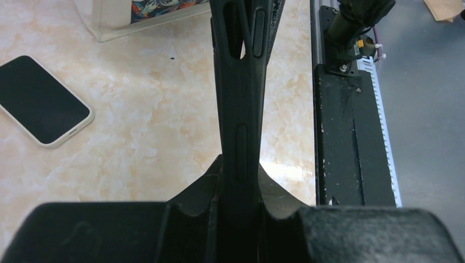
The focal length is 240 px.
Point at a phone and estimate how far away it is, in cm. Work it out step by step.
Pixel: (47, 109)
Edge pixels: (18, 123), (58, 80)
Size in the image = √((58 - 18)² + (123 - 80)²) = 59 px
True size ≈ 7.7 cm
Distance from the camera = focal length × true size / size in the image = 240 × 7.7 / 59 = 31.3 cm
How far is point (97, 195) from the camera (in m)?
0.295
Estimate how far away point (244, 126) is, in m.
0.075
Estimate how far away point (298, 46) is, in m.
0.483
